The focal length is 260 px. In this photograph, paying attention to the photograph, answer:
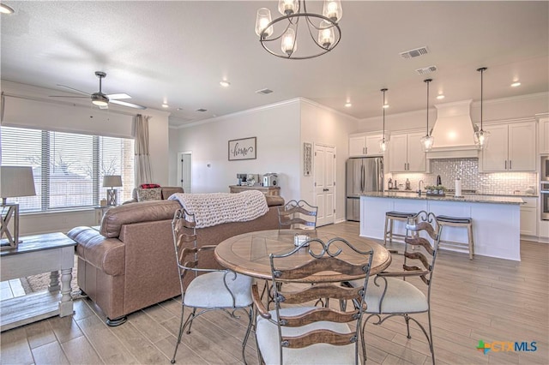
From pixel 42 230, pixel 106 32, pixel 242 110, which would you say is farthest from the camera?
pixel 242 110

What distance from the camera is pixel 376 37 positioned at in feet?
10.6

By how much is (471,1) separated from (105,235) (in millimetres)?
4117

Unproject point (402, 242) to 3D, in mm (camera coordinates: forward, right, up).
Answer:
(4875, 2420, -1141)

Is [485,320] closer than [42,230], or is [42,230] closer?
[485,320]

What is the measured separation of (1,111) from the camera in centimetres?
481

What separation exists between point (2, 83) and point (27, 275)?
4.97 meters

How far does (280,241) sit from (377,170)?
535 centimetres

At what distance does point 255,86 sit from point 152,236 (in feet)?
12.3

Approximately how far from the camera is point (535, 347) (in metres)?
1.90

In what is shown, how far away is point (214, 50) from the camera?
12.0 ft

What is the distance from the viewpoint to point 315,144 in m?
6.24

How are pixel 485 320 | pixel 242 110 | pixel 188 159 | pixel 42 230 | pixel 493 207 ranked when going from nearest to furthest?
pixel 485 320 < pixel 493 207 < pixel 42 230 < pixel 242 110 < pixel 188 159

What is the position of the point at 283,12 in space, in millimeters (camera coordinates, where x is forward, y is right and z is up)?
(1751, 61, 1154)

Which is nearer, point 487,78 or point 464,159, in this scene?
point 487,78

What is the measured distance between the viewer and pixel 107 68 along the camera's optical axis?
429cm

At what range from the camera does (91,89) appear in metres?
5.40

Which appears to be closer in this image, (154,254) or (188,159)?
(154,254)

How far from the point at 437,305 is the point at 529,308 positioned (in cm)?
82

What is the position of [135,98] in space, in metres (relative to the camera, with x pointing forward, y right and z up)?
(6.01, -3.24, 1.95)

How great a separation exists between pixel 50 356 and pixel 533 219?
291 inches

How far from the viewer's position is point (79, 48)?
3590 millimetres

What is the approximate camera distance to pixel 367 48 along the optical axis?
3.54 metres
